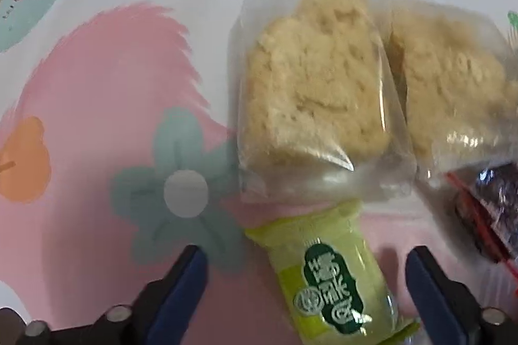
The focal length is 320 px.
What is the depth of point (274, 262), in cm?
11.5
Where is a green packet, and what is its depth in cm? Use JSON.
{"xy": [340, 302], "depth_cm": 10.8}
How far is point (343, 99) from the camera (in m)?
0.11
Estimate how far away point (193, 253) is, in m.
0.10
